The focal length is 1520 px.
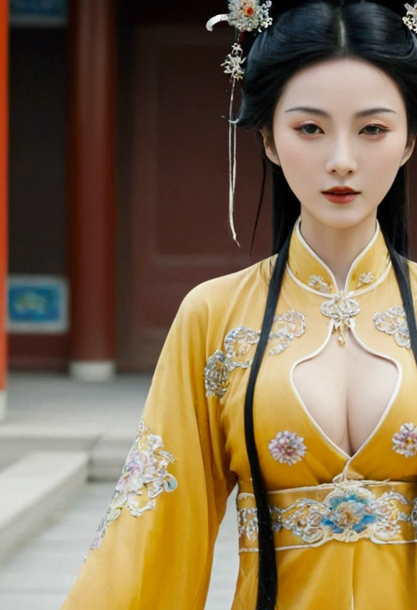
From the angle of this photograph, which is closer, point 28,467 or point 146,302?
point 28,467

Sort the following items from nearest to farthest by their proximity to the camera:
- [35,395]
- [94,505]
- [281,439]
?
[281,439], [94,505], [35,395]

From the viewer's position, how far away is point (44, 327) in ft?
32.9

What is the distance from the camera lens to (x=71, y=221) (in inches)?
387

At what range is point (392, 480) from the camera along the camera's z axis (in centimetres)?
250

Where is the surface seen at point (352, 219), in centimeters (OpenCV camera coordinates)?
(24, -14, 252)

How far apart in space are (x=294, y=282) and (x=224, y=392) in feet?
0.74

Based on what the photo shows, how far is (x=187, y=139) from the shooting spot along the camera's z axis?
9.95 meters

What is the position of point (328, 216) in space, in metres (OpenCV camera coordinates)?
(0.20, -0.15, 2.52)

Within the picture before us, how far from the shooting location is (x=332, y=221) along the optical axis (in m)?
2.52

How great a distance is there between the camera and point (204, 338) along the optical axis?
8.57ft

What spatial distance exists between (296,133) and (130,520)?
706mm

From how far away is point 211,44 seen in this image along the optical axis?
32.2 feet

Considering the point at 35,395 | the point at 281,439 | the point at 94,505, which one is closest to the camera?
the point at 281,439

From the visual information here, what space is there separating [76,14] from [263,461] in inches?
293

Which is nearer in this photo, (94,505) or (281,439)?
(281,439)

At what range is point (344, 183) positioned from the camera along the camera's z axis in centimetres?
249

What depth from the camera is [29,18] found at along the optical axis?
9815 millimetres

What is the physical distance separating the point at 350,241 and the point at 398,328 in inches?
6.8

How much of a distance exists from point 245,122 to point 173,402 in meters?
0.50

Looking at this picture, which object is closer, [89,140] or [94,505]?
[94,505]

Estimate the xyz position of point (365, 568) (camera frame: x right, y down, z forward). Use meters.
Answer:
(0.26, 0.43, 2.48)

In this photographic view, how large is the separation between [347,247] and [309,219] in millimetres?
82
